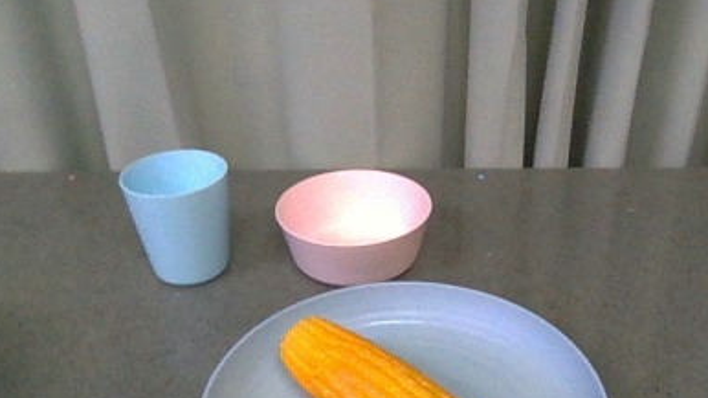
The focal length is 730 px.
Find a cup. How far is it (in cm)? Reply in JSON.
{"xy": [193, 173], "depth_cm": 55.6}
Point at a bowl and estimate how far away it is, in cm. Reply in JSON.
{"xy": [353, 224], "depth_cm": 60.5}
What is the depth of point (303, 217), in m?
0.59
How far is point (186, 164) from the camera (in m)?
0.56
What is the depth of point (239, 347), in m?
0.43
